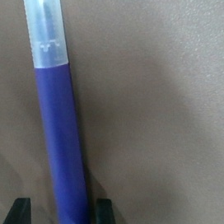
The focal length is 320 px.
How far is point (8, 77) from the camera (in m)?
0.148
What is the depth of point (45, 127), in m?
0.142
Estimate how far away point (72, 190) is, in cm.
14.5
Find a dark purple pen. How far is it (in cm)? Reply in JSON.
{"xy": [62, 144], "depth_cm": 14.1}
